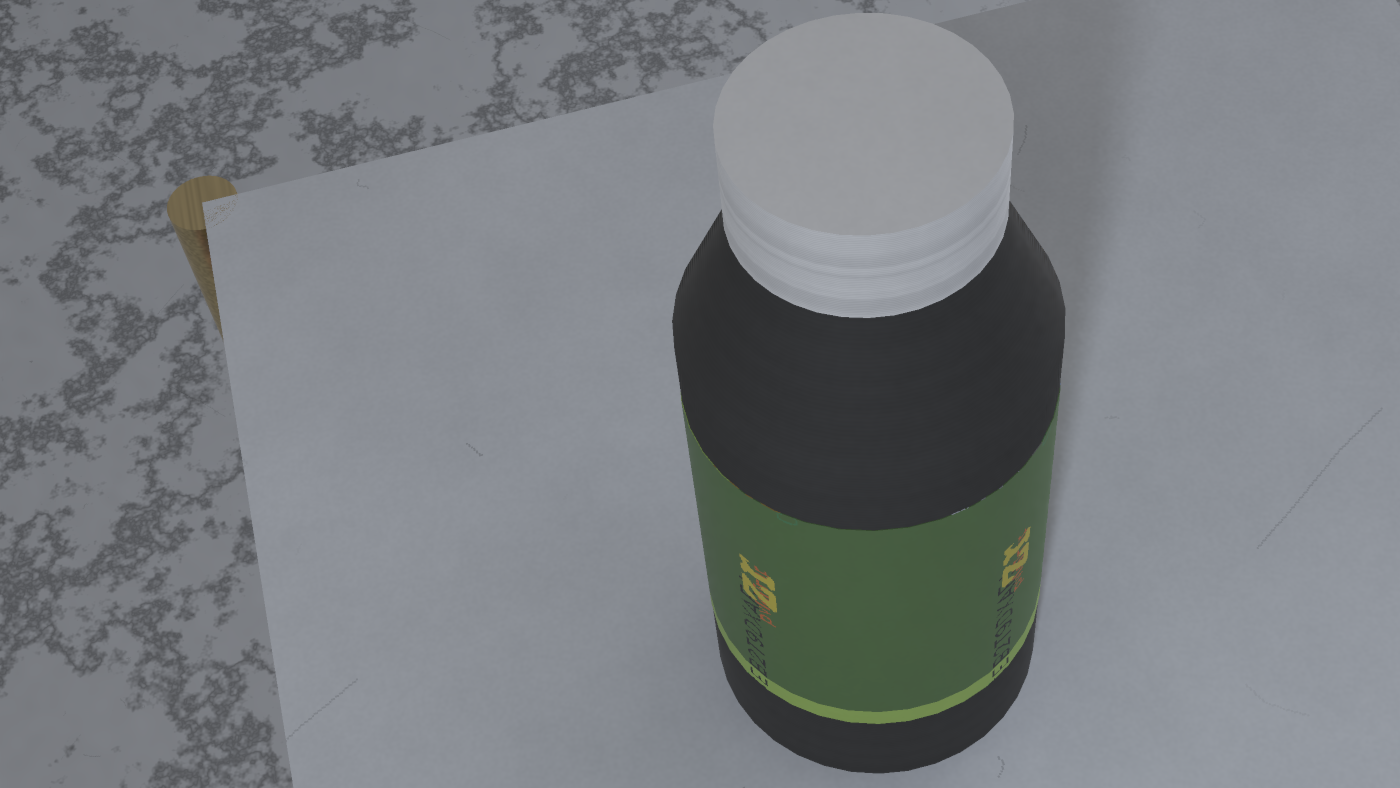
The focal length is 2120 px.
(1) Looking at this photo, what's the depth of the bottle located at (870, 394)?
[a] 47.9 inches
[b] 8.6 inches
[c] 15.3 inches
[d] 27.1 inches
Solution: [b] 8.6 inches
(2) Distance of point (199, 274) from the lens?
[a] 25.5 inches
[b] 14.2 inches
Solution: [b] 14.2 inches
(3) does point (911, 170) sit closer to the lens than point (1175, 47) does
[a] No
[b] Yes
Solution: [b] Yes
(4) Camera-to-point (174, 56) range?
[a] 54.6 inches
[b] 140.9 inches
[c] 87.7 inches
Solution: [c] 87.7 inches
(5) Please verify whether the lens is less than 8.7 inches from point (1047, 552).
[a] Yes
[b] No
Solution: [b] No
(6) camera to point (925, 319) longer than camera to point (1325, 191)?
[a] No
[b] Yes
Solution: [a] No
